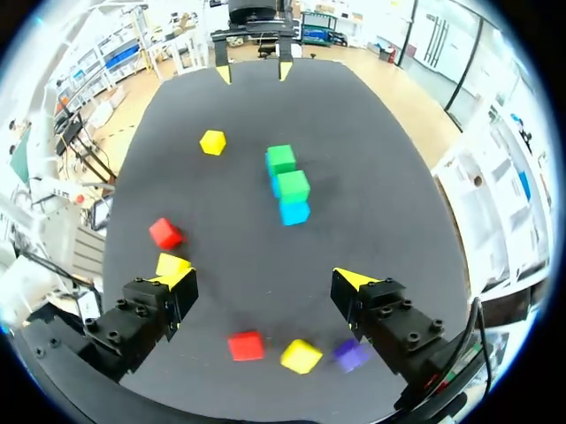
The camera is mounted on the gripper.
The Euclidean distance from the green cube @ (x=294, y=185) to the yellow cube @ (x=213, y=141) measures 17 centimeters.
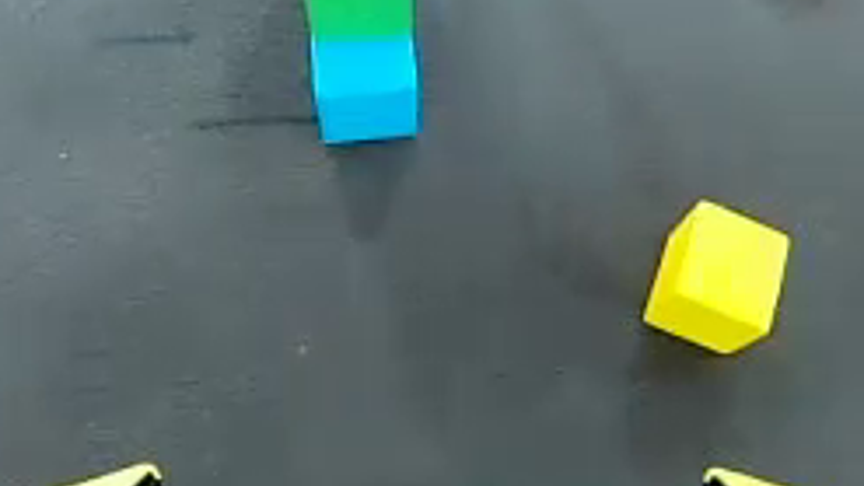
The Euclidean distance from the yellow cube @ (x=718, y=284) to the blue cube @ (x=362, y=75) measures 12 centimeters.
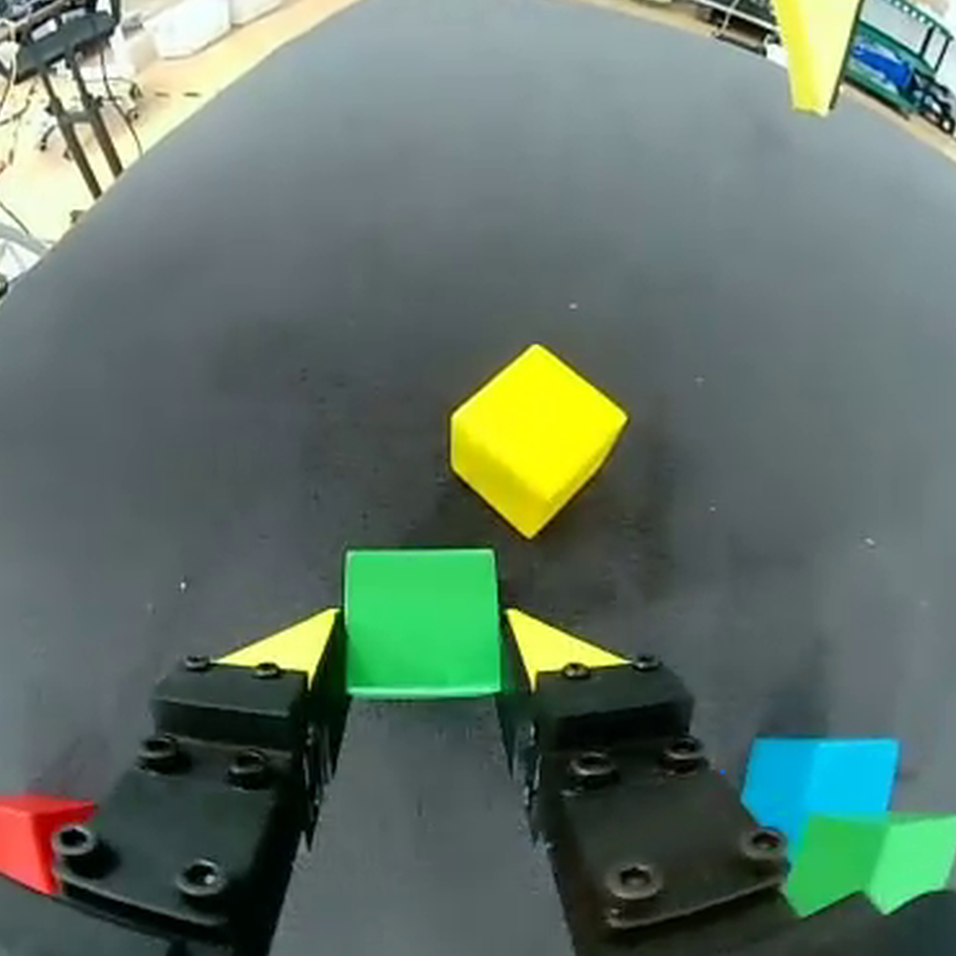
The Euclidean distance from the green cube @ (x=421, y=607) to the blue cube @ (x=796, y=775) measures 10 centimeters.
